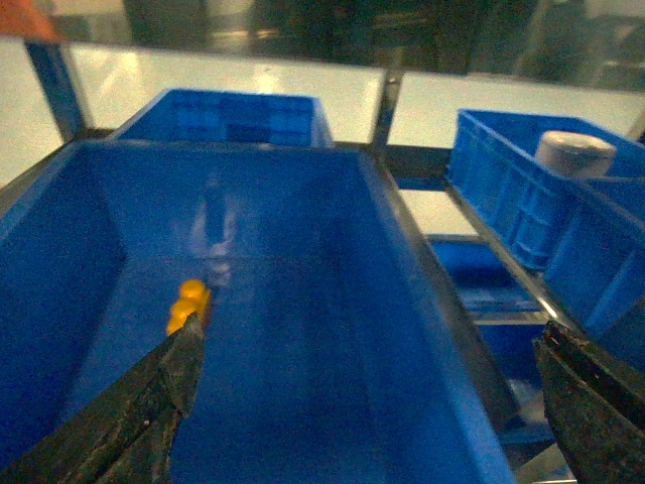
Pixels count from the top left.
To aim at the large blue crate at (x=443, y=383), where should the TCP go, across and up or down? Right by 64 mm, down by 134 mm.
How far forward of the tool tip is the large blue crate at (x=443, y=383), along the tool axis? 105 mm.
